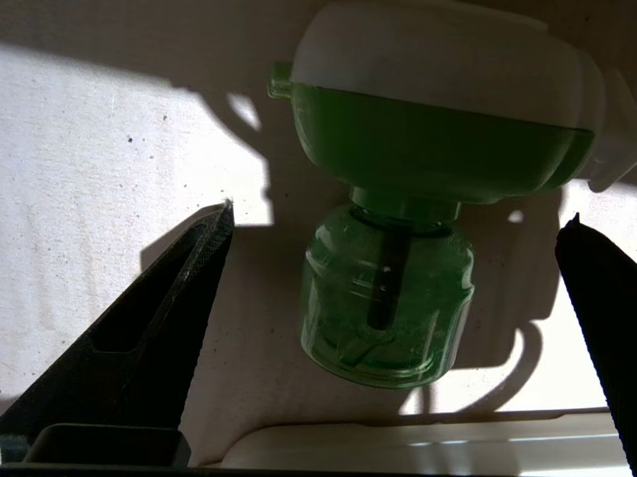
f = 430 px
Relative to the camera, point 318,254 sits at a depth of 113 millimeters.
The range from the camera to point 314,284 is 113 millimeters.
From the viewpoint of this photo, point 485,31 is 81 millimeters away.
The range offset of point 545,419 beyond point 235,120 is 34 millimeters.
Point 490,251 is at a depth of 137 millimeters.
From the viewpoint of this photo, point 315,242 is 116 millimeters away.
